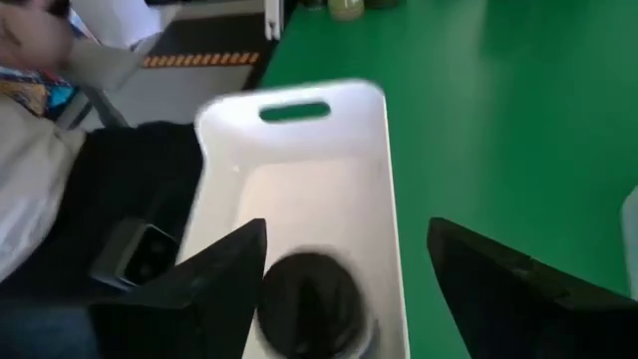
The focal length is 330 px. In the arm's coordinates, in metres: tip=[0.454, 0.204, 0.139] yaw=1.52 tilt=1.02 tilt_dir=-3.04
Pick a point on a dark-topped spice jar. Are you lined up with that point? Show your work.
Dark-topped spice jar: pixel (311, 301)
Going straight down, the gripper lands at: (379, 323)
Error right in the picture ≈ -0.024 m
Error up in the picture ≈ -0.010 m, ignoring height (the point only appears above the landing spot because of the viewpoint)
Picture right, in the arm's axes = (cos(yaw), sin(yaw)) = (cos(1.52), sin(1.52)) = (0.051, 0.999)
Picture up, in the arm's axes = (-sin(yaw), cos(yaw)) = (-0.999, 0.051)
Move = error right · picture right + error up · picture up = -0.024 · (0.051, 0.999) + (-0.010) · (-0.999, 0.051) = (0.009, -0.024) m
Target = tip + move = (0.454, 0.204) + (0.009, -0.024) = (0.463, 0.180) m
Length of the move = √(0.009² + (-0.024)²) = 0.026 m
Lined up (within 0.02 m)? 0.026 ≥ 0.02, so no
